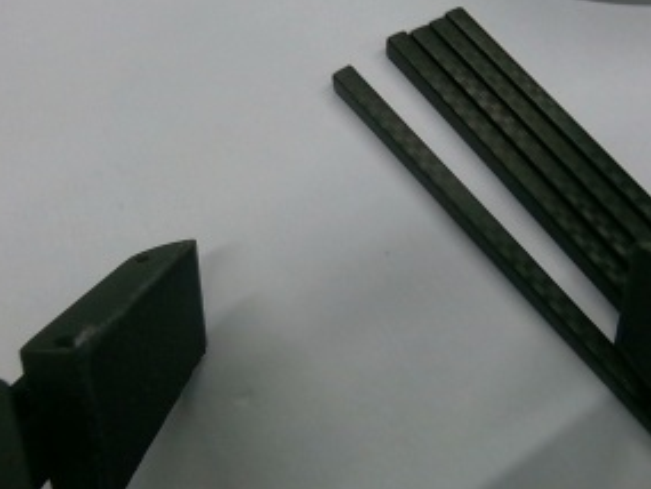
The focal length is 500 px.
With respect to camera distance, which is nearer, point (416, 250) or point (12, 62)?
point (416, 250)

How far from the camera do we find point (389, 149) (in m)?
0.12

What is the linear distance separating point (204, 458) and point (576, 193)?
9.5cm

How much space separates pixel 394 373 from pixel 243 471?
33 mm

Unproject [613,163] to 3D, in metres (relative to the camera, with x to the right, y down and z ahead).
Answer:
(0.067, -0.019, 0.110)

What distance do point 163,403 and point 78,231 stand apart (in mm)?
59

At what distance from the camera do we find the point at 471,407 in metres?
0.09

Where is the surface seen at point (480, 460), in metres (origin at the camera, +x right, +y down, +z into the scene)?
(0.029, 0.040, 0.090)

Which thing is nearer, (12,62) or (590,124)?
(590,124)

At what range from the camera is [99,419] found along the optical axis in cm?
6.2

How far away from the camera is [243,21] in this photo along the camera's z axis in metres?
0.15

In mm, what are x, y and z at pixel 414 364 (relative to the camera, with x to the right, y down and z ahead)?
(18, 24, 98)

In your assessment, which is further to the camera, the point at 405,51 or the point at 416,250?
the point at 405,51

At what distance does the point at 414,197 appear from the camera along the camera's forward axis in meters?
0.12

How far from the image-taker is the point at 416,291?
105mm

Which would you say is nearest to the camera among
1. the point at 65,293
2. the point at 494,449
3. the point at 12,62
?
the point at 494,449

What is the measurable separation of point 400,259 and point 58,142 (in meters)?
0.09

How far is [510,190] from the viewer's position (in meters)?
0.11

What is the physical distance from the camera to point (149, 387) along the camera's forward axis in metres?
0.07

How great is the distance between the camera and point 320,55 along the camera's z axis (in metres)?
0.14

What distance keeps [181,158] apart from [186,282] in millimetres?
50

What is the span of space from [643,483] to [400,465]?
0.144ft

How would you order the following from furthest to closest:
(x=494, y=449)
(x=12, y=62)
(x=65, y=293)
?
(x=12, y=62)
(x=65, y=293)
(x=494, y=449)
